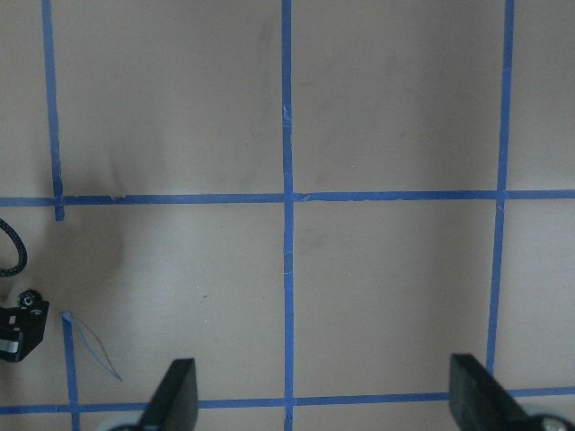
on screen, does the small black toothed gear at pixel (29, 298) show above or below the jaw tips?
above
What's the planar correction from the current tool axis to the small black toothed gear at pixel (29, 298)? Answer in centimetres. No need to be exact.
29cm left, then 6cm down
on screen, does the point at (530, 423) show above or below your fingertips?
below
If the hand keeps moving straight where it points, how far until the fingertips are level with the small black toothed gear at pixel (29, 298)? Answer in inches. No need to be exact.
11in
